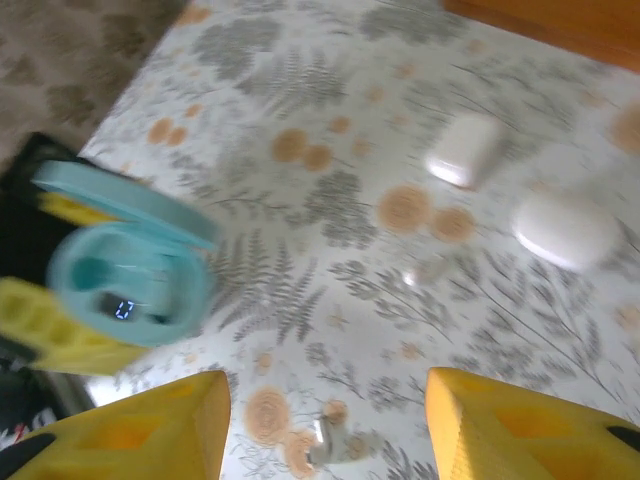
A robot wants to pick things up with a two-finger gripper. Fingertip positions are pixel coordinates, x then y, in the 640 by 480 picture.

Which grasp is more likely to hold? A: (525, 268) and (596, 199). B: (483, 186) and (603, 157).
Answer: A

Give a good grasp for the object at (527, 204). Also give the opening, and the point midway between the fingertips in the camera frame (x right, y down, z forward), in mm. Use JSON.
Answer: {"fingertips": [[531, 273], [593, 196]], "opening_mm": 64, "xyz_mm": [155, -3, 250]}

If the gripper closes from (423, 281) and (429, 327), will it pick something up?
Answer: No

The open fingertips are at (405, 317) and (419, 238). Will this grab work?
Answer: Yes

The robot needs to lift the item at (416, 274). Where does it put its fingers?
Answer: [[413, 255], [416, 301]]

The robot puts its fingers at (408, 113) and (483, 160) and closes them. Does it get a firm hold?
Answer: No

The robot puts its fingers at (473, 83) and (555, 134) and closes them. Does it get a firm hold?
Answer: No

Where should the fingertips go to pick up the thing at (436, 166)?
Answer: [[430, 141], [505, 168]]

